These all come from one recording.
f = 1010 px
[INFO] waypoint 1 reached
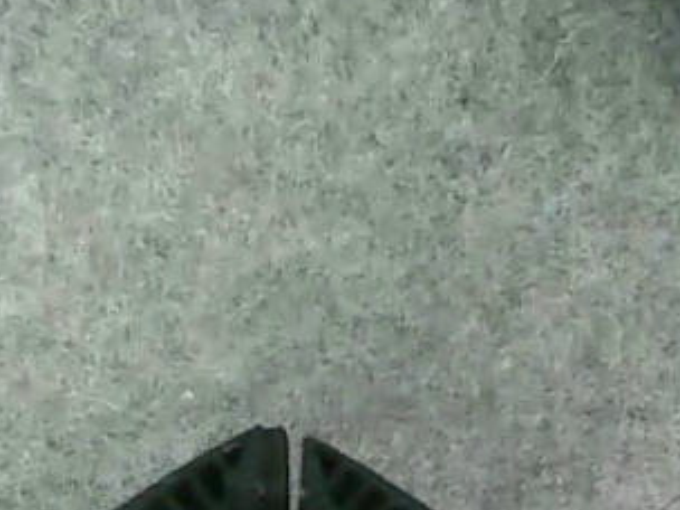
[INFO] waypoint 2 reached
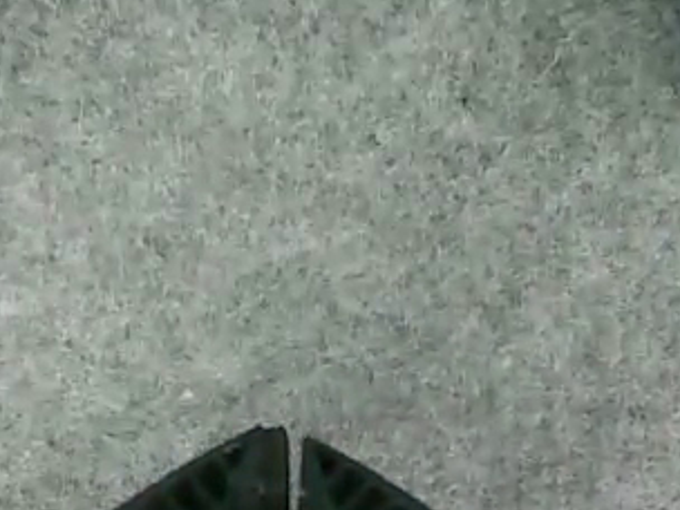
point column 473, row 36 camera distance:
20.2 centimetres
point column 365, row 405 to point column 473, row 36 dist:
8.3 centimetres
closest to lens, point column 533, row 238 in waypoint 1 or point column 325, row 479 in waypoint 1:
point column 325, row 479 in waypoint 1
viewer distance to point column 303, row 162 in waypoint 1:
20.9 centimetres
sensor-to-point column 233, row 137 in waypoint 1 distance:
20.8 centimetres
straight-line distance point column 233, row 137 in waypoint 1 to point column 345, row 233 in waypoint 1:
3.1 centimetres
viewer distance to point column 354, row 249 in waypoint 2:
21.5 centimetres
